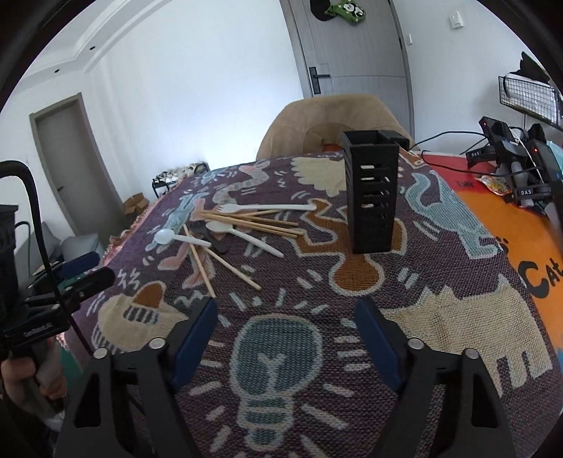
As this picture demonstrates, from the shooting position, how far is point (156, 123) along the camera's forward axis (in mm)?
1661

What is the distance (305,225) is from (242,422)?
24.6 centimetres

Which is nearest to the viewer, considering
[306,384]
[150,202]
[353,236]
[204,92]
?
[306,384]

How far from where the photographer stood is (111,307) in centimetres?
24.0

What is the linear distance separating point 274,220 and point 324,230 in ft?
0.257

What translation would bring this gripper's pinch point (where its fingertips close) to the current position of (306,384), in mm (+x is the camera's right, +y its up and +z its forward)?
(15, -71, 9)

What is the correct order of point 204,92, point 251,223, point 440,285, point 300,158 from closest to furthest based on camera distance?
1. point 440,285
2. point 251,223
3. point 300,158
4. point 204,92

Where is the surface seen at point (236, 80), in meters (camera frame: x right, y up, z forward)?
(-0.388, 1.313, 1.368)

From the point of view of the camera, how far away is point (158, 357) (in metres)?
0.062

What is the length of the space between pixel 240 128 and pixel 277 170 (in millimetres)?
1452

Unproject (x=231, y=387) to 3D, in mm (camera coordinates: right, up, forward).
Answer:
(-44, -119, 145)

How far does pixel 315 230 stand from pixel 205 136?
189.8 centimetres

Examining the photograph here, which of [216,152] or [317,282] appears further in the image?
[216,152]

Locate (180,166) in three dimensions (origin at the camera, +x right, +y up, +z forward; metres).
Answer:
(-1.081, 0.787, 1.961)

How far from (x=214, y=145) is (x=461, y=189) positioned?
1.944m

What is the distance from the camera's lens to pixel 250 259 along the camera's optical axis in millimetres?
266

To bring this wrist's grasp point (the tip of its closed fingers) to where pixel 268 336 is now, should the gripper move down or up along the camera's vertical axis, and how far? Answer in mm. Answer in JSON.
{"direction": "down", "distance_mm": 46}

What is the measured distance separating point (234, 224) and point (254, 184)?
0.525 ft

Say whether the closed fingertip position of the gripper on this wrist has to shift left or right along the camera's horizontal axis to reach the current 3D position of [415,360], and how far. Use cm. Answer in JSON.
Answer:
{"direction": "right", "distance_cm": 4.6}

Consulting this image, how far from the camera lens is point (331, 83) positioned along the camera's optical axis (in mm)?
1294

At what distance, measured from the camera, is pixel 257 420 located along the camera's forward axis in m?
0.120

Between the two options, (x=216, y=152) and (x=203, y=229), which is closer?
(x=203, y=229)

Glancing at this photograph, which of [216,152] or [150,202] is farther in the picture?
[150,202]

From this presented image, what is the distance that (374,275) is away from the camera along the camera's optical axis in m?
0.206

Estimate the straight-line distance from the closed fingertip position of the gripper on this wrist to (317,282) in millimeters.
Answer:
94

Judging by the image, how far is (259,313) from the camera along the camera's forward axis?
0.197 m

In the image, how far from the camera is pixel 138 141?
1.792 metres
